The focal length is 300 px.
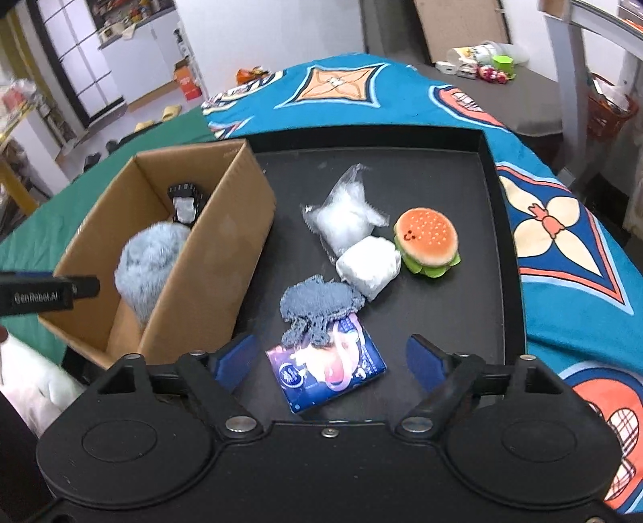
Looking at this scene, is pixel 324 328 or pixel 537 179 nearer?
pixel 324 328

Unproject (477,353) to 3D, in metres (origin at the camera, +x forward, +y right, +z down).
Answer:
(0.202, 0.112, 0.067)

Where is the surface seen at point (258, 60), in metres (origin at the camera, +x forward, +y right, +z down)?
(1.280, -0.378, -1.073)

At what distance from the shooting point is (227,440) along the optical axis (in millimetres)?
51

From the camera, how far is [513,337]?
0.618 ft

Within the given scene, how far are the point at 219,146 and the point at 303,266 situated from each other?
12.9 cm

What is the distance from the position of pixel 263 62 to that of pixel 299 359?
161.1cm

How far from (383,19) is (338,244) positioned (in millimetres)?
660

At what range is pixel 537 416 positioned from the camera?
0.050 m

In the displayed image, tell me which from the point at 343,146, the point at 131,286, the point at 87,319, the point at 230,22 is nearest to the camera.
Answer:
the point at 131,286

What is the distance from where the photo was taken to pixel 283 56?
1.294 metres

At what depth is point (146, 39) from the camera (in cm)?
158.0

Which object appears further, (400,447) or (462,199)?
(462,199)

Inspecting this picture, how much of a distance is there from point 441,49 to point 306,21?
103.0cm

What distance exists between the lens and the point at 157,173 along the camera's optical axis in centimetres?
26.8

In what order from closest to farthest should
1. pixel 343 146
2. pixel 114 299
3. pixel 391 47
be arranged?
pixel 114 299, pixel 343 146, pixel 391 47

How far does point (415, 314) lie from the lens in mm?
226

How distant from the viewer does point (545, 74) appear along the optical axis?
55.1 centimetres

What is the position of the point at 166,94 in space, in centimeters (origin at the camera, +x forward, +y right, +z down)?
(200.1, -141.5, -147.1)

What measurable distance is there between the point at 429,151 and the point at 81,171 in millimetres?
2497

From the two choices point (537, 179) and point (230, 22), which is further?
point (230, 22)

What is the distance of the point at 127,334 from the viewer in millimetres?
241

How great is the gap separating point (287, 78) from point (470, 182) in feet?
1.482
